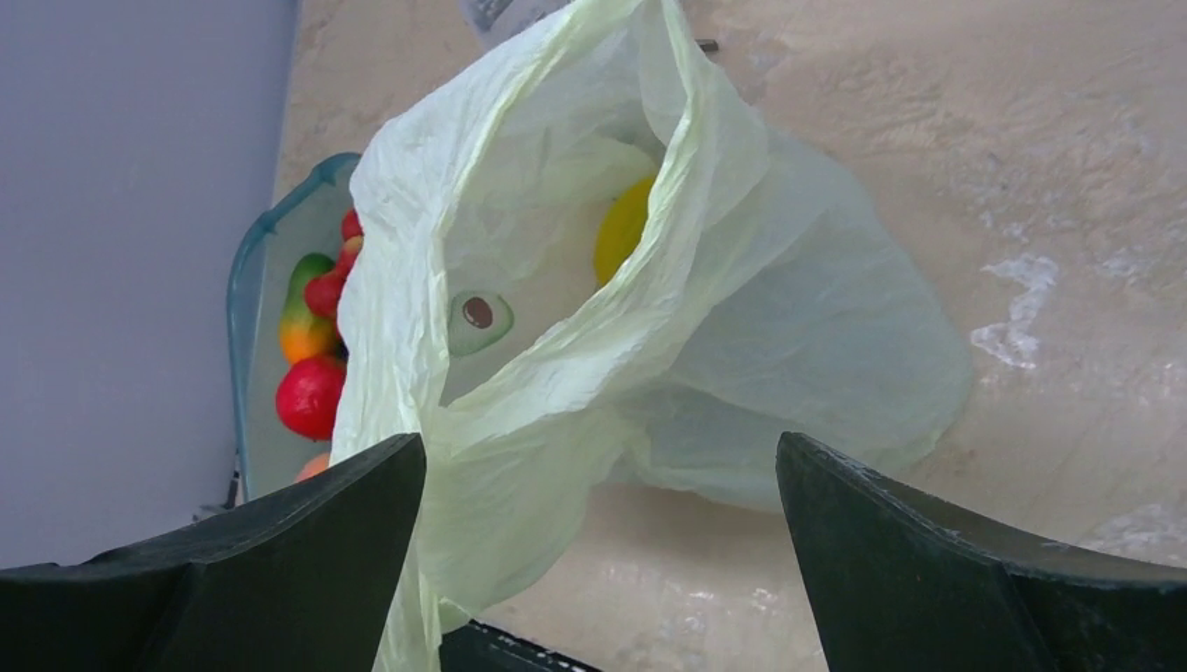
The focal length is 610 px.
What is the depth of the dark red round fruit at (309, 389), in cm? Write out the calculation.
Actual size ≈ 7.3 cm
Edges: (298, 434), (318, 355)
Apparent size = √((318 − 298)² + (434 − 355)²) = 81 px
Depth = focal length × actual size ÷ apparent size = 610 × 7.3 ÷ 81 = 55.0 cm
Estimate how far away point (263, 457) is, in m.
0.582
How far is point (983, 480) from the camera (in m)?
0.318
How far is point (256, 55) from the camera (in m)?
0.773
